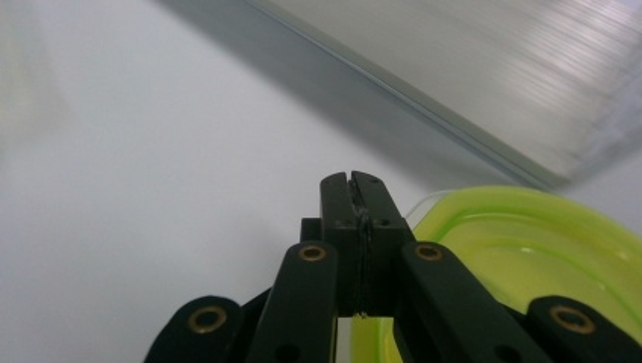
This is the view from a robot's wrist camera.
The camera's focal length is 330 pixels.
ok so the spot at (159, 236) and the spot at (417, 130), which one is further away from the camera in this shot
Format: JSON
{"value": "spot at (417, 130)"}

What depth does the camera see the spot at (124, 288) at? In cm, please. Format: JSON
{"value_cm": 15.7}

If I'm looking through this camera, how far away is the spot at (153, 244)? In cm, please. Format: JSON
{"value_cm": 16.5}

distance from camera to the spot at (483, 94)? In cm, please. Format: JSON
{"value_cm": 18.7}

